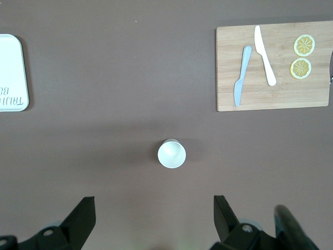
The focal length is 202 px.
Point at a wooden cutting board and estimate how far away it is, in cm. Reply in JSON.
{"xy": [273, 67], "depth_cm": 58.8}
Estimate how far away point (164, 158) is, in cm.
56.2
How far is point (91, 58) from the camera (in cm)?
59.5
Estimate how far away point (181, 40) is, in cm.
58.6
